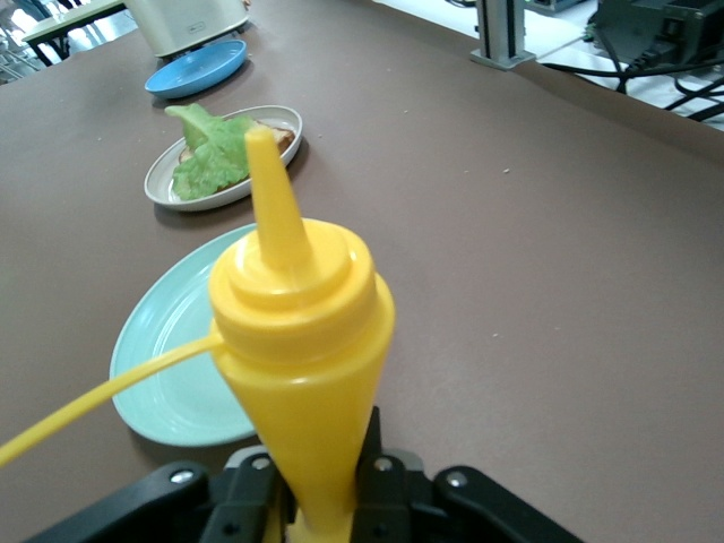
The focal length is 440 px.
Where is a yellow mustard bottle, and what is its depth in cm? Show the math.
Pixel: (302, 304)
Edges: (213, 321), (384, 357)
Span in pixels = sqrt((384 - 213)^2 + (357 - 321)^2) = 175 px
Real span ≈ 3.3 cm
Depth = focal length * real span / span in pixels = 440 * 3.3 / 175 = 8.3 cm
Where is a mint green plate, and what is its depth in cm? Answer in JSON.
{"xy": [184, 406], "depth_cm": 29.1}
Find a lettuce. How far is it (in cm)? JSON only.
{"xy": [217, 164], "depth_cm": 46.4}
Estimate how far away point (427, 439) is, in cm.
24.1
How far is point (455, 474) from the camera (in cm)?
11.0
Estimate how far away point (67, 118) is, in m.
0.88
